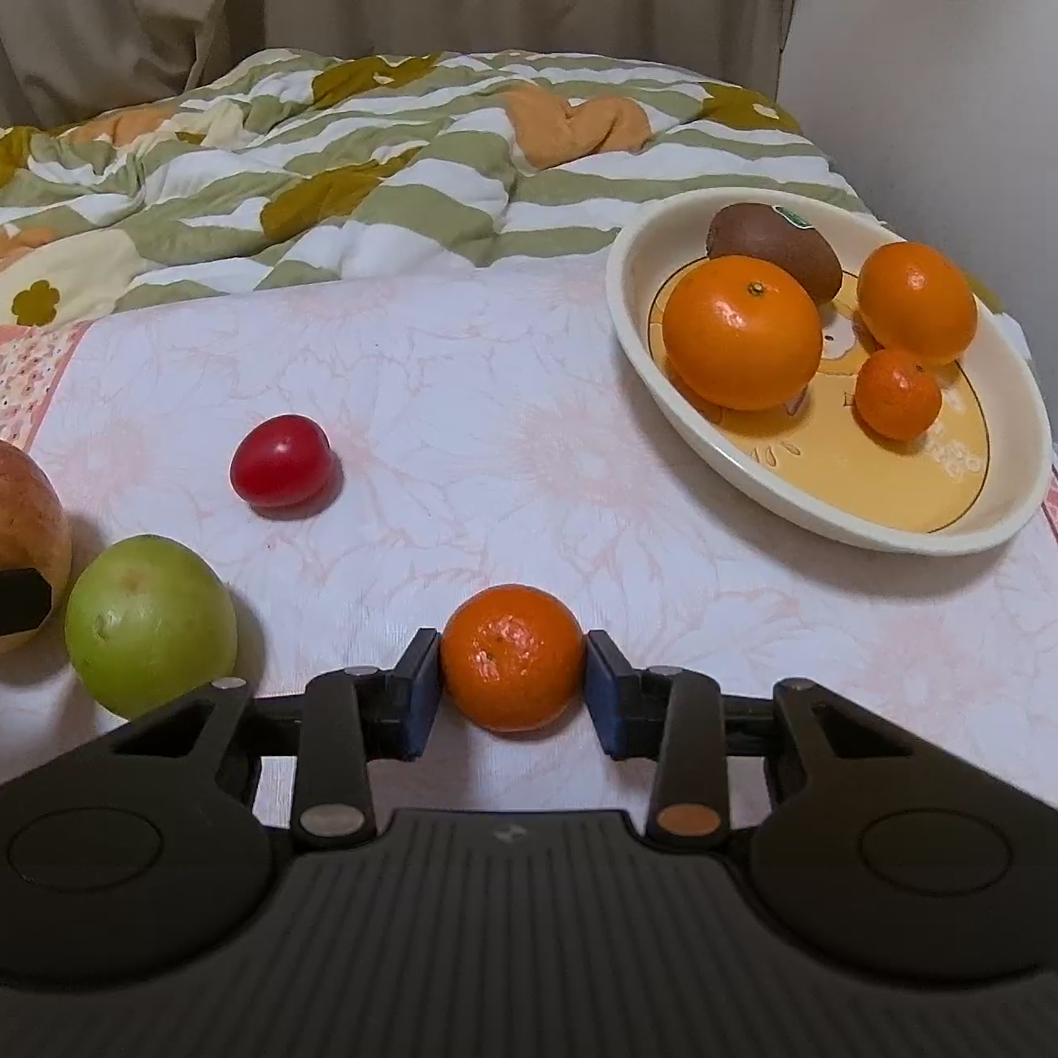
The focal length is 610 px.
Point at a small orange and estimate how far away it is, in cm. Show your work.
Position in the image: (510, 648)
Edge pixels: (512, 584), (512, 732)
Size in pixels = 732 - 584 = 148 px
Real size ≈ 3.3 cm
Distance = focal length · real size / size in pixels = 610 · 3.3 / 148 = 13.6 cm
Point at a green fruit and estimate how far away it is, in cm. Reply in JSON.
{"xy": [149, 615], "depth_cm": 13.0}
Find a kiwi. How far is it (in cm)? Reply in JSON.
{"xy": [750, 229], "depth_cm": 21.9}
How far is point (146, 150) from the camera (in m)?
0.68
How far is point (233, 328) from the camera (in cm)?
24.5
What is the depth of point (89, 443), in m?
0.21
